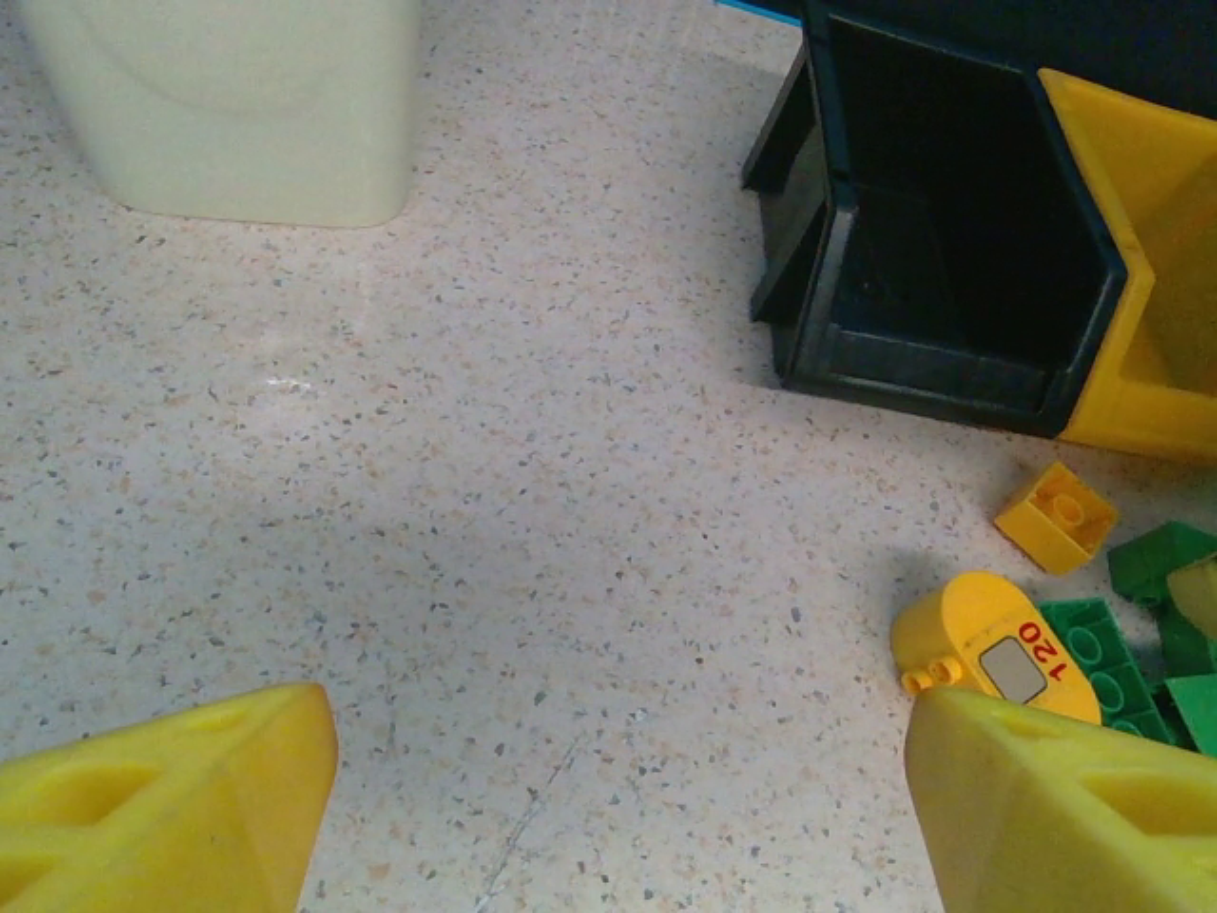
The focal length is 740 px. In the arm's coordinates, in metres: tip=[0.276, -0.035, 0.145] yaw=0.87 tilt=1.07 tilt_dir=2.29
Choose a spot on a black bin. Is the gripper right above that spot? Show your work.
Black bin: pixel (951, 227)
Going straight down, the gripper lands at: (492, 837)
Offset right in the picture ~ 0.203 m
Offset up in the picture ~ 0.282 m
Picture right, in the arm's axes = (cos(yaw), sin(yaw)) = (cos(0.87), sin(0.87)) = (0.645, 0.764)
Picture up, in the arm's axes = (-sin(yaw), cos(yaw)) = (-0.764, 0.645)
Move = offset right * picture right + offset up * picture up = 0.203 * (0.645, 0.764) + 0.282 * (-0.764, 0.645) = (-0.085, 0.337) m
Goal = tip + move = (0.276, -0.035) + (-0.085, 0.337) = (0.191, 0.302) m
Distance to move = sqrt((-0.085)**2 + 0.337**2) = 0.348 m
Lined up (within 0.02 m)? 0.348 >= 0.02, so no
